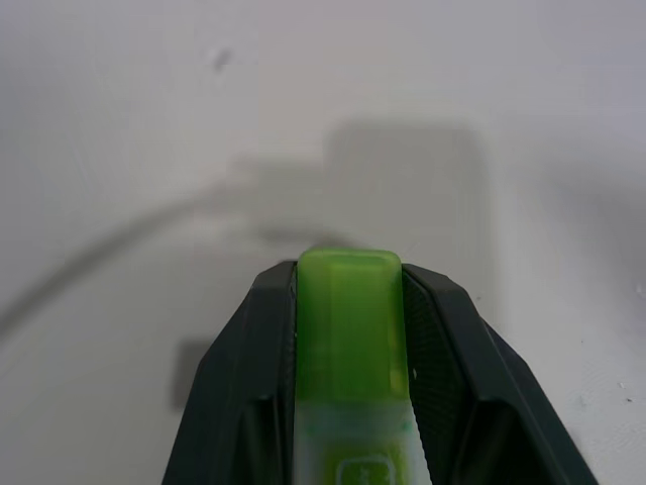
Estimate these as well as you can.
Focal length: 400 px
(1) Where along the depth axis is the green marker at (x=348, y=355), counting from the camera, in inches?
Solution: About 3.5 in
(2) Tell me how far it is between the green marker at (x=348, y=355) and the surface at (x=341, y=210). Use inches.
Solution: About 1.7 in
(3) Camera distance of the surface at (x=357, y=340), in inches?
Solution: About 3.6 in
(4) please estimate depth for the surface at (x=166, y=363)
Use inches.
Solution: About 3.8 in
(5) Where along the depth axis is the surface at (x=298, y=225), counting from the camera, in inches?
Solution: About 4.4 in
